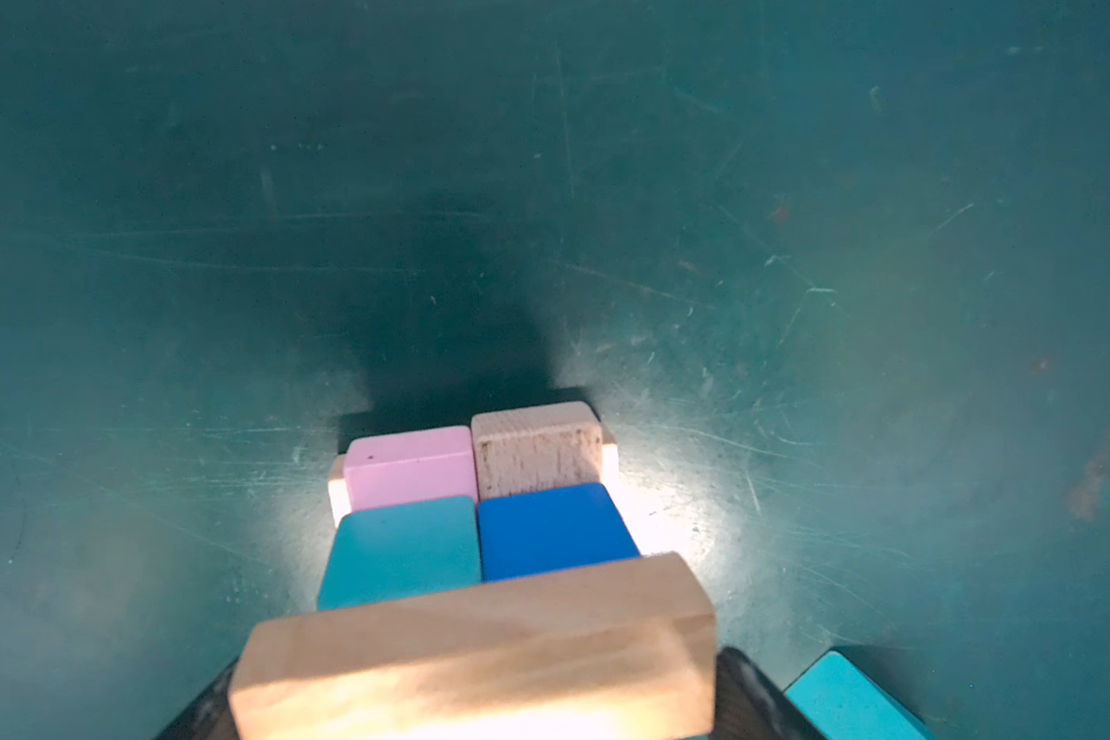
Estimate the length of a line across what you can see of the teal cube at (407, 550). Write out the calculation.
Physical span: about 3.0 cm
Edges: (328, 562), (477, 540)
Span in pixels = sqrt((477 - 328)^2 + (562 - 540)^2) = 151 px
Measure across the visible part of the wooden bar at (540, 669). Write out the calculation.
Physical span: about 7.5 cm
Edges: (236, 722), (716, 640)
Span in pixels = sqrt((716 - 236)^2 + (722 - 640)^2) = 487 px
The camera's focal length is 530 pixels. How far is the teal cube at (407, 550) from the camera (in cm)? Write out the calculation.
Distance = focal length * physical span / span in pixels = 530 * 3.0 / 151 = 10.5 cm
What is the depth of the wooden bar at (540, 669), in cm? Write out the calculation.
Distance = focal length * physical span / span in pixels = 530 * 7.5 / 487 = 8.2 cm
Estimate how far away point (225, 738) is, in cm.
7.8
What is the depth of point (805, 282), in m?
0.147
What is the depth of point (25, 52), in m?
0.120
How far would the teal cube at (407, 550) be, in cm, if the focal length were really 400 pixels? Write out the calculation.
Distance = focal length * physical span / span in pixels = 400 * 3.0 / 151 = 7.9 cm
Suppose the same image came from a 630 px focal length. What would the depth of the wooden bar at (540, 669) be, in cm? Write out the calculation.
Distance = focal length * physical span / span in pixels = 630 * 7.5 / 487 = 9.7 cm
